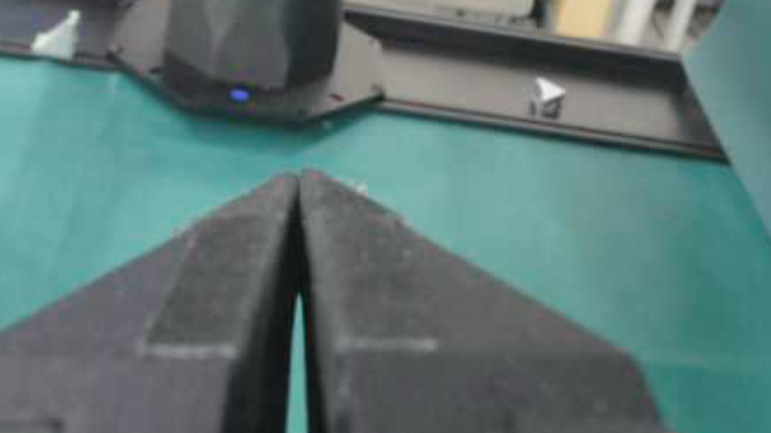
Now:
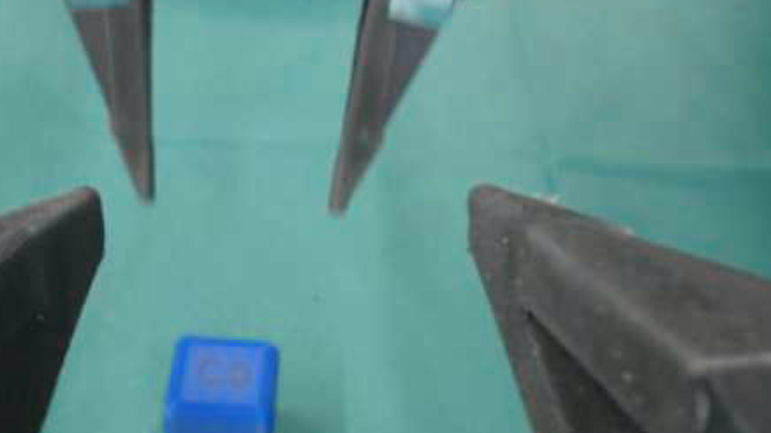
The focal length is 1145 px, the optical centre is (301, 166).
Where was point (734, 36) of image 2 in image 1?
[661, 239]
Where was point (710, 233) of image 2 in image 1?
hidden
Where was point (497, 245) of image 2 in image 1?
on the gripper
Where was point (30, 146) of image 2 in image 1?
out of view
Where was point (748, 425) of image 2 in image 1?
on the gripper
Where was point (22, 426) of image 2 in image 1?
on the gripper
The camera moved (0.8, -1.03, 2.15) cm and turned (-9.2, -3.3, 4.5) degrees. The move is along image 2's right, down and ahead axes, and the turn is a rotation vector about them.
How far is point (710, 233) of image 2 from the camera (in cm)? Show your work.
Same point in image 1: hidden, so can't triangulate
Depth ≈ 56.1 cm
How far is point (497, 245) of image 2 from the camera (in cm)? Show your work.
Same point in image 1: it moves with the camera, so can't triangulate
Depth ≈ 14.4 cm
